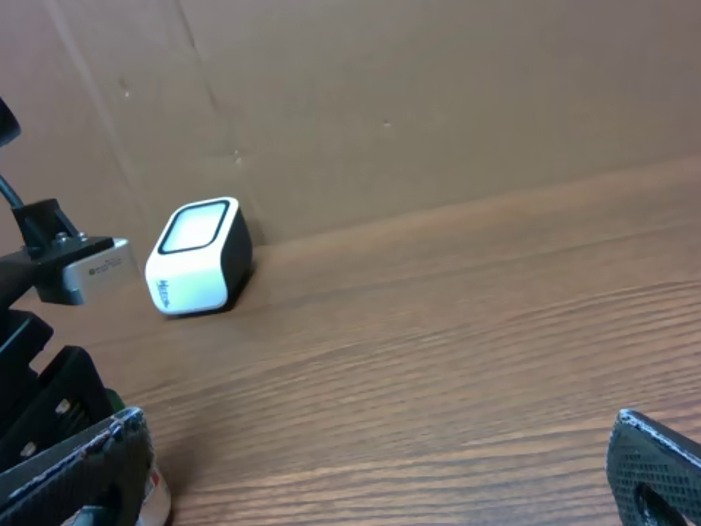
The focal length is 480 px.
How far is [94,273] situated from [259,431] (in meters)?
0.160

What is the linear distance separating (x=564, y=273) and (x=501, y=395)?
157 millimetres

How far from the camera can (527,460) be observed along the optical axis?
26.8 cm

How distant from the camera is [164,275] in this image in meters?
0.506

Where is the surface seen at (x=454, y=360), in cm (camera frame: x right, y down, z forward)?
(8.0, 7.4, 35.7)

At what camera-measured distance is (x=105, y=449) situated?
82 mm

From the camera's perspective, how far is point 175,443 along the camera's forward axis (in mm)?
360

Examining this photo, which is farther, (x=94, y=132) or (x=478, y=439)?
(x=94, y=132)

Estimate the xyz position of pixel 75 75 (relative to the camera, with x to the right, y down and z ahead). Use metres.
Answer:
(-0.323, -0.221, 0.571)

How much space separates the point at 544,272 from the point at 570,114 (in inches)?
9.59

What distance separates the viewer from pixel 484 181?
600 mm

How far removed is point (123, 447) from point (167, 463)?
29.3cm

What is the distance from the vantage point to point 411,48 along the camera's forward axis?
0.533 meters

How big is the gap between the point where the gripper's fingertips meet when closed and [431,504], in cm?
19.9

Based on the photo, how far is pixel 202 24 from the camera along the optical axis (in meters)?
0.537

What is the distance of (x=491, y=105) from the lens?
0.556 meters

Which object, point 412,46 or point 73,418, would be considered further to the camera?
point 412,46

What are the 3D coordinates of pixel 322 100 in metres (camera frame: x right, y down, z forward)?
(-0.033, -0.194, 0.566)

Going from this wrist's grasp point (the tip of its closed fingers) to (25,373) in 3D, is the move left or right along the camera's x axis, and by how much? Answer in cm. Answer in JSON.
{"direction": "left", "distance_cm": 14.9}

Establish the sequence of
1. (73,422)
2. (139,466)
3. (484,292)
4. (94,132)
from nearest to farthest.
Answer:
(139,466)
(73,422)
(484,292)
(94,132)

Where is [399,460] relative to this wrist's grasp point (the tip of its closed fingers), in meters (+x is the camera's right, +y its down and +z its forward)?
(0.026, 0.088, 0.197)

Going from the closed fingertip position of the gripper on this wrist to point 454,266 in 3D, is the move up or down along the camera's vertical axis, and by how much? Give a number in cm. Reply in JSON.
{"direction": "up", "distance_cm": 3.1}

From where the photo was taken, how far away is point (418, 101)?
0.559 m

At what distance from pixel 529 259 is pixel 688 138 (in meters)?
0.307

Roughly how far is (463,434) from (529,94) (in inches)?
16.59

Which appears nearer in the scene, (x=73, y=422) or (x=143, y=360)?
(x=73, y=422)

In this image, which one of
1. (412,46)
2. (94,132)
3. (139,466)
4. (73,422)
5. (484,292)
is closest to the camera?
(139,466)
